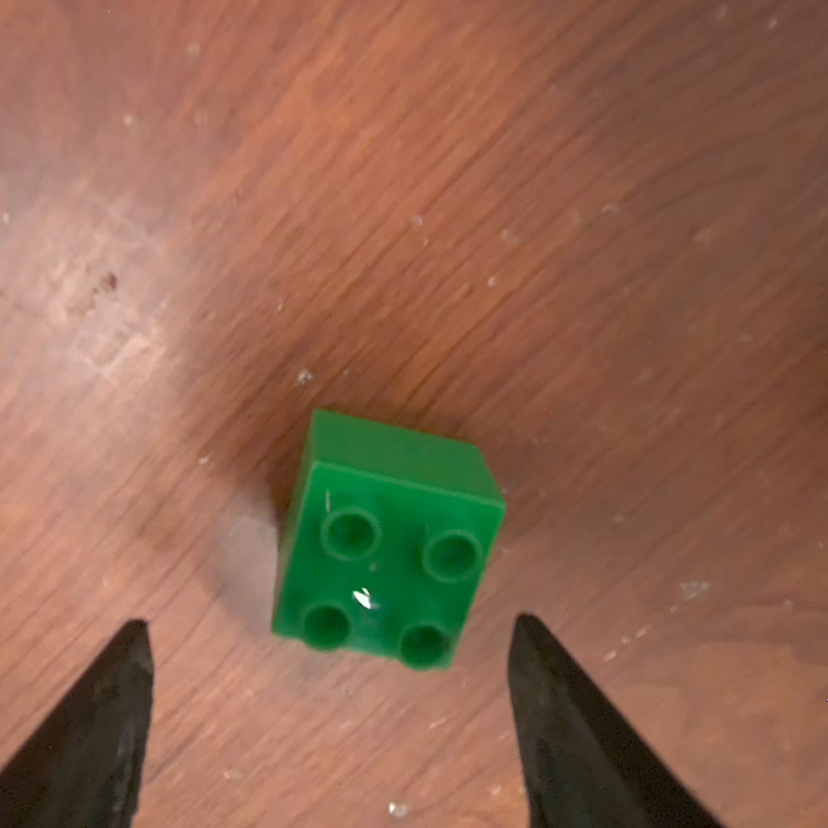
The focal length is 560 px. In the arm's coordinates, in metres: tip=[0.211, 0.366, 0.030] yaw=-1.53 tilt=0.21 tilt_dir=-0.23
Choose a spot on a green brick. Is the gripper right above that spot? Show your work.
Green brick: pixel (386, 543)
Going straight down, the gripper lands at: (339, 651)
Error right in the picture ~ 0.008 m
Error up in the picture ~ 0.020 m
Picture right, in the arm's axes = (cos(yaw), sin(yaw)) = (cos(-1.53), sin(-1.53)) = (0.041, -0.999)
Picture up, in the arm's axes = (-sin(yaw), cos(yaw)) = (0.999, 0.041)
Move = error right * picture right + error up * picture up = 0.008 * (0.041, -0.999) + 0.020 * (0.999, 0.041) = (0.020, -0.007) m
New position = tip + move = (0.211, 0.366) + (0.020, -0.007) = (0.231, 0.359) m
Length of the move = sqrt(0.020**2 + (-0.007)**2) = 0.021 m
Lined up (within 0.02 m)? 0.021 >= 0.02, so no
